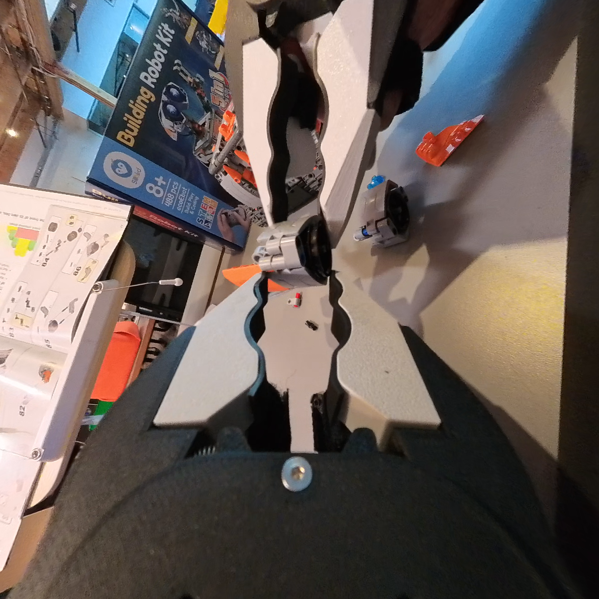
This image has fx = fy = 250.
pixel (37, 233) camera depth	345mm.
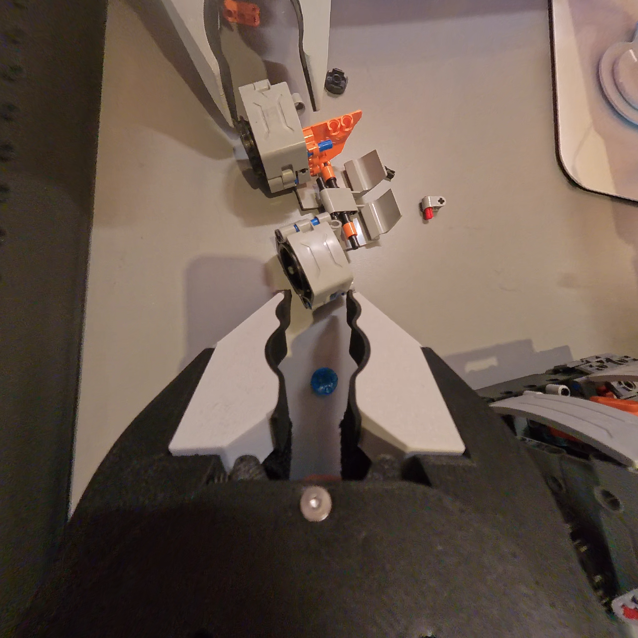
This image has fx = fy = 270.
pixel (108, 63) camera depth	164mm.
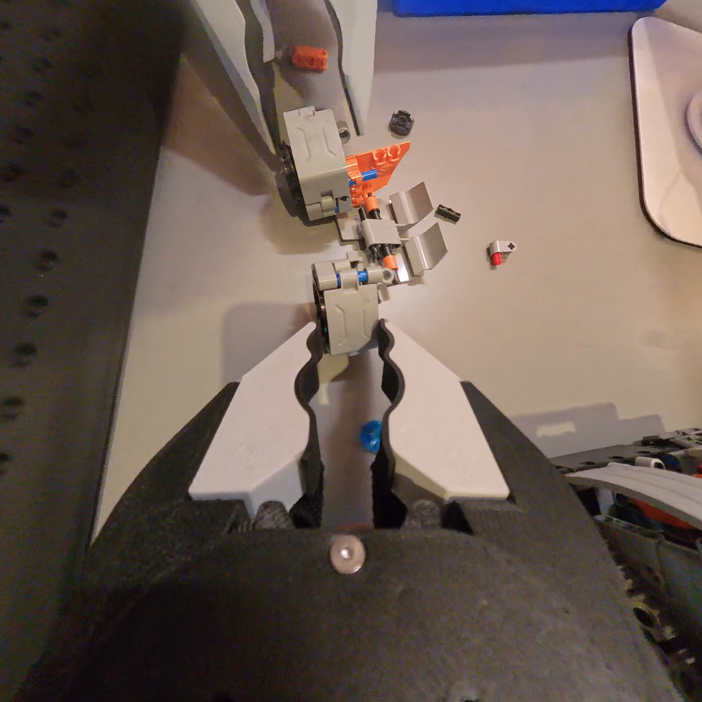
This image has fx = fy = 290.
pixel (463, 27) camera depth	233mm.
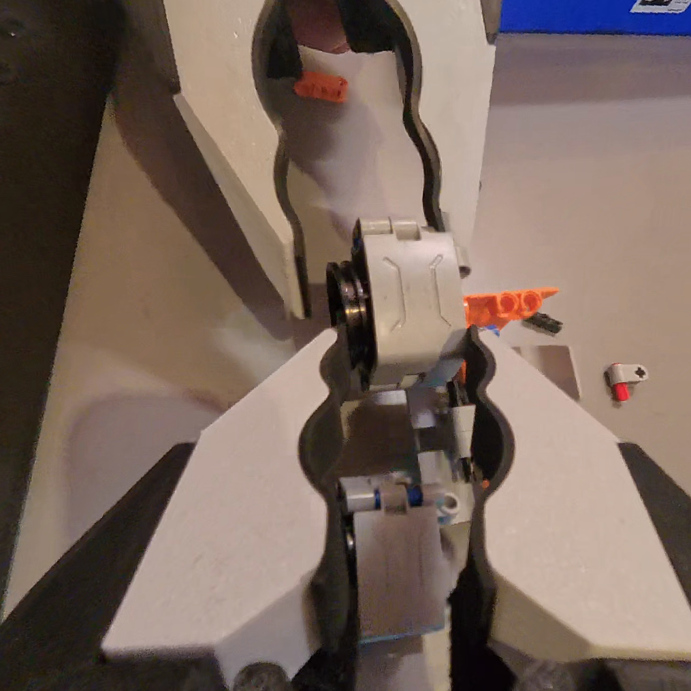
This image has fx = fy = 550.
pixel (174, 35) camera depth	142mm.
